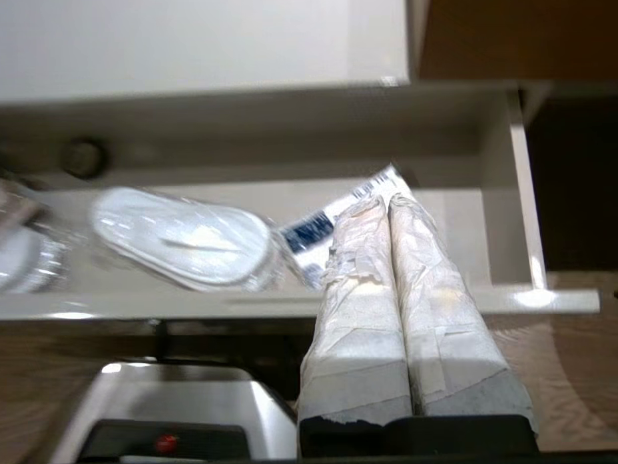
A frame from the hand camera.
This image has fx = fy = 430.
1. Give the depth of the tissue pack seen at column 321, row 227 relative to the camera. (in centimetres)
Maybe 58.6 cm.
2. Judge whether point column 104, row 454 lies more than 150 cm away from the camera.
No
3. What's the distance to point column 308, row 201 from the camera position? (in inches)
That's 24.4 in.
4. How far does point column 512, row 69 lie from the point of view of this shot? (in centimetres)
41.8 cm or so.
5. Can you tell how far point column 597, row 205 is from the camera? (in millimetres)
977 mm from the camera.
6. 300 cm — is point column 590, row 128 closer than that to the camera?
Yes
